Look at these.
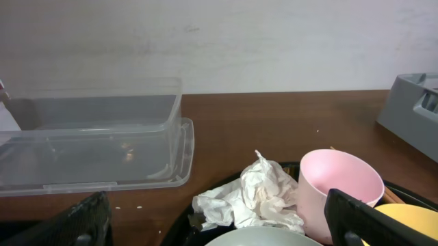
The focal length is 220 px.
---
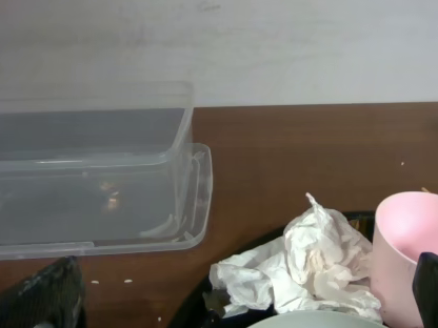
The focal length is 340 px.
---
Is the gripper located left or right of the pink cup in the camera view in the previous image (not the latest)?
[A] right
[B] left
B

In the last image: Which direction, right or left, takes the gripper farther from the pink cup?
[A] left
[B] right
A

